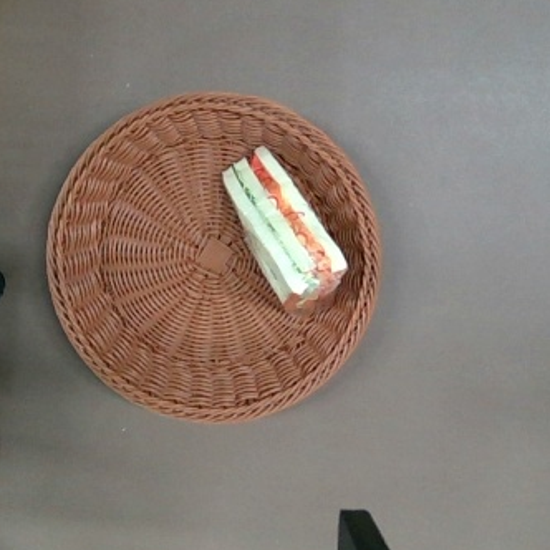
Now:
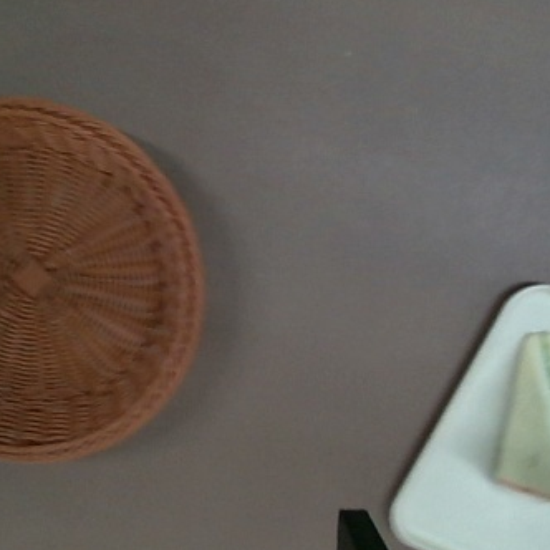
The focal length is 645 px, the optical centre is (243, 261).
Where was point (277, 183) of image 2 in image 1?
[407, 117]
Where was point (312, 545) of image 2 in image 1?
[514, 439]
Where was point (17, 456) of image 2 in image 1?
[243, 415]
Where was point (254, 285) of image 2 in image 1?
[408, 214]
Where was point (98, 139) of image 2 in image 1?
[254, 113]
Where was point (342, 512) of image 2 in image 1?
on the gripper
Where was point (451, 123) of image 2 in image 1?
out of view
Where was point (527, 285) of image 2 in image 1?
out of view
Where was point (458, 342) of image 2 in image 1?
out of view
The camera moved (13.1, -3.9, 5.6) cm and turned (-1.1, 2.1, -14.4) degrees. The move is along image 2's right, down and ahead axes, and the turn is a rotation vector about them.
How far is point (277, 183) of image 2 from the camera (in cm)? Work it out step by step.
Same point in image 1: (407, 117)
Lens distortion: small
Corrected for the turn = (407, 117) rotated by (1.1, -2.1, 14.4) degrees = (415, 148)
Parallax in x = 415 - 277 = 138 px
Pixels from centre = 415 - 243 = 172 px
Depth = (focal length · move right - pixels from centre · move ahead) / parallax = (645 · 13.1 - 172 · 5.6) / 138 = (8449.5 - 963.2) / 138 = 7486.3 / 138 = 54.2 cm
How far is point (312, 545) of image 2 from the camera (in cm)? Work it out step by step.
Same point in image 1: (514, 439)
Lens distortion: small
Corrected for the turn = (514, 439) rotated by (1.1, -2.1, 14.4) degrees = (435, 481)
Parallax in x = 435 - 312 = 123 px
Pixels from centre = 435 - 243 = 192 px
Depth = (focal length · move right - pixels from centre · move ahead) / parallax = (645 · 13.1 - 192 · 5.6) / 123 = (8449.5 - 1075.2) / 123 = 7374.3 / 123 = 60.0 cm
